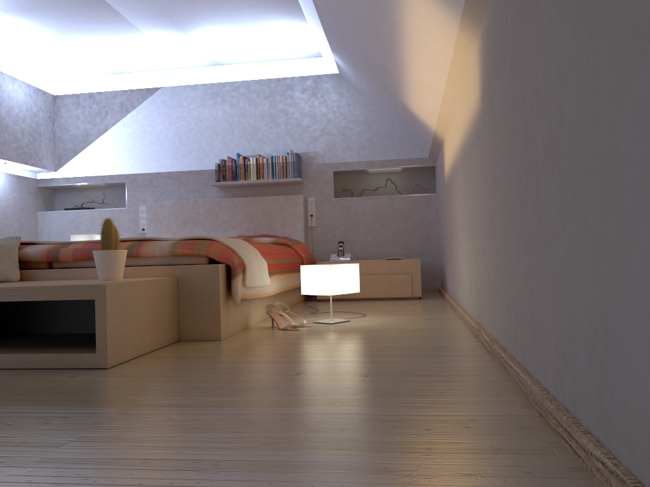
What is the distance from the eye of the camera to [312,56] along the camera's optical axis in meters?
5.64

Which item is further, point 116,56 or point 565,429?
point 116,56

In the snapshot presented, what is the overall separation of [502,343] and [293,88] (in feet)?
14.2

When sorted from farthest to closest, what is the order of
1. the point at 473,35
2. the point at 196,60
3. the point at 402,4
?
the point at 196,60, the point at 402,4, the point at 473,35

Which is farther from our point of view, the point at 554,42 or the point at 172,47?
the point at 172,47

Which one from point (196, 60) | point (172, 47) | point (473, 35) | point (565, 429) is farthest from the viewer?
point (196, 60)

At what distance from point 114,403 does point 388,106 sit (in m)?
4.01

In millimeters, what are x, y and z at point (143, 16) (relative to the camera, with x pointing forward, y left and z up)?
(4600, 1481, 1854)

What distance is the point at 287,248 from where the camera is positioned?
446 centimetres

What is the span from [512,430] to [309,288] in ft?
6.72

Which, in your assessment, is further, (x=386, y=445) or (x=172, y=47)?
(x=172, y=47)

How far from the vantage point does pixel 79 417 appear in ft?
4.61

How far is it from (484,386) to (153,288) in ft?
4.79

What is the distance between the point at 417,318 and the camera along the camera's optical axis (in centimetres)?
329

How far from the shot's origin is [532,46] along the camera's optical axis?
135 cm

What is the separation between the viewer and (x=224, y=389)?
5.45ft

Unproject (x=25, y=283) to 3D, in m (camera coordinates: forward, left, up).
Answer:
(2.38, 1.26, -0.17)

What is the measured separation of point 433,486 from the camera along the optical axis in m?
0.92

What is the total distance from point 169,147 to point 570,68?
5.30 meters

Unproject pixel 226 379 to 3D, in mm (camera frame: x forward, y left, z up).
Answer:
(1790, 312, -433)

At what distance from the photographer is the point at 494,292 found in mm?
2065

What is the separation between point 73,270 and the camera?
9.00 ft

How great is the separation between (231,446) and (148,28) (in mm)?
4527
